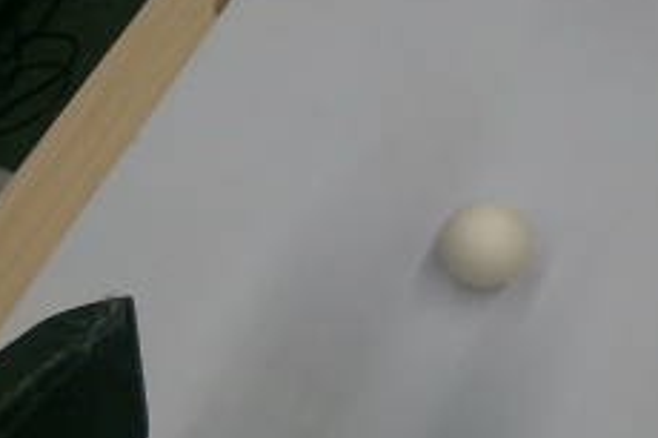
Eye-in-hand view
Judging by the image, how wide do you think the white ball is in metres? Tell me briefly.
0.038 m
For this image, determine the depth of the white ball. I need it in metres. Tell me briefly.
About 0.273 m.
